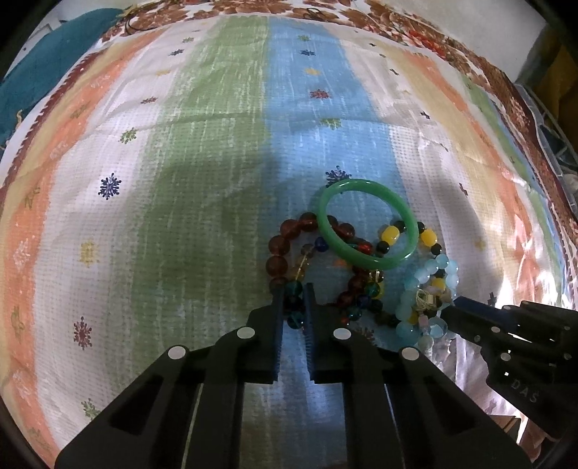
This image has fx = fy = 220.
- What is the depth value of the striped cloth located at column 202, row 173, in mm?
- 146 millimetres
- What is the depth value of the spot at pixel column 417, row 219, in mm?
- 159 millimetres
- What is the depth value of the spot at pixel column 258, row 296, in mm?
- 124 millimetres
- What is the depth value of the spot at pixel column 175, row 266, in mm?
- 120 millimetres
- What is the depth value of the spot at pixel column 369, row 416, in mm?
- 39 millimetres
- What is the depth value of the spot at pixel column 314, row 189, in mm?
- 155 millimetres
